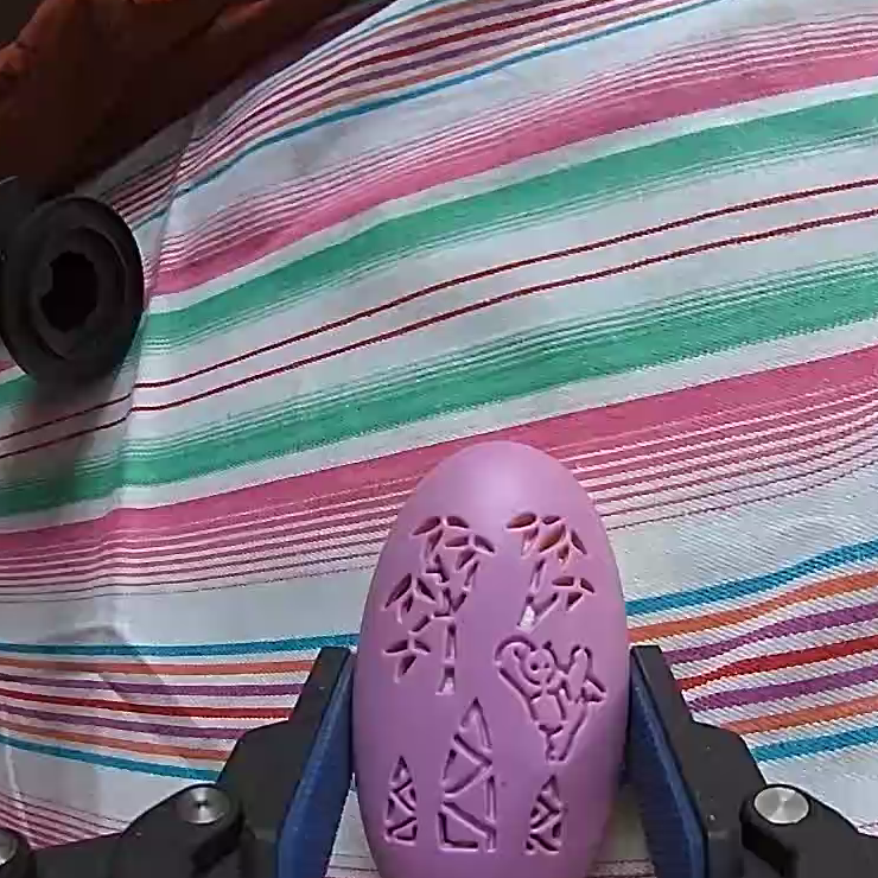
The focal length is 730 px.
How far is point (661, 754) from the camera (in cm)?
9.0
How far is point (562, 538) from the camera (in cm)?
10.9
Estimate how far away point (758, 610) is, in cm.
11.7
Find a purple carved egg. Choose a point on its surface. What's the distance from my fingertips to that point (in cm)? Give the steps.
Where the fingertips would meet: pixel (494, 673), depth ≈ 12.9 cm
Purple carved egg: pixel (495, 657), depth ≈ 10.1 cm
Forward = object depth - fingertip depth = 10.1 - 12.9 = -2.8 cm
Right of the fingertips ≈ 0.0 cm
Down from the fingertips ≈ -1.0 cm
Distance = √(forward² + right² + down²) = √((-2.8)² + 0.0² + (-1.0)²) = 3.0 cm
